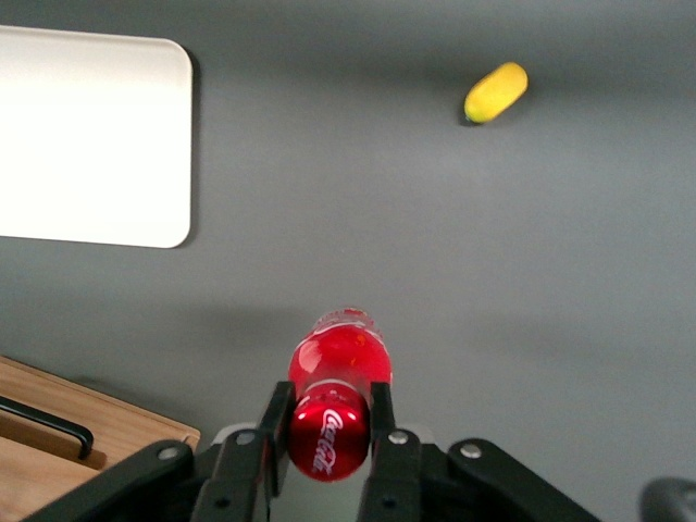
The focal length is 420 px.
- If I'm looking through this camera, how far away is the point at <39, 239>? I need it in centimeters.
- 57.4 cm
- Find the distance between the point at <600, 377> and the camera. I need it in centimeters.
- 61.0 cm
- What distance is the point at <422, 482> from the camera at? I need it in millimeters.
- 93 mm
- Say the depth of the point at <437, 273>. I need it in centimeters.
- 58.4 cm
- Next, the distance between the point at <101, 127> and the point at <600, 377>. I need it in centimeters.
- 78.2 cm
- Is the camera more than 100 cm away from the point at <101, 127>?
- nope
